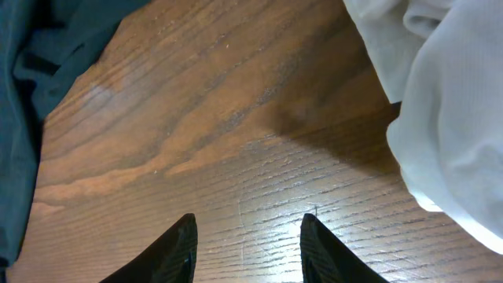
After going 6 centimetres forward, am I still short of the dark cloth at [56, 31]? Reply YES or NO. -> YES.
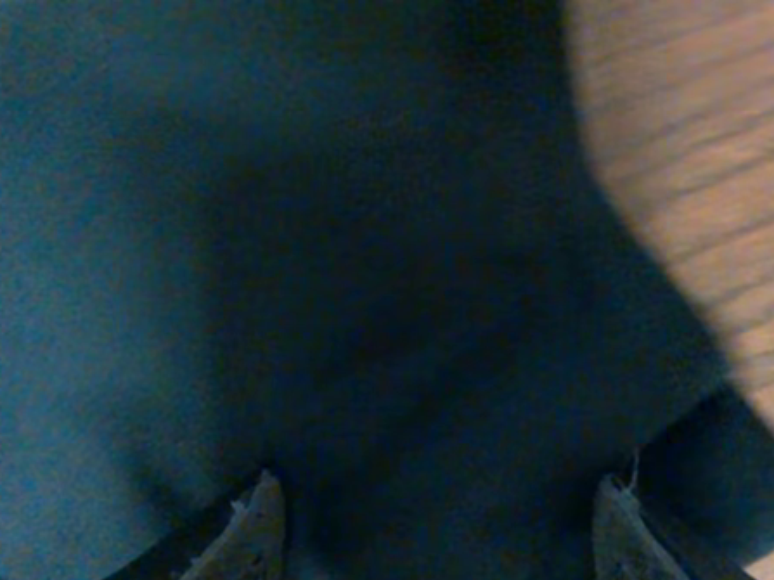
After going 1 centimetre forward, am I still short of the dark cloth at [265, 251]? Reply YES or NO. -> YES.
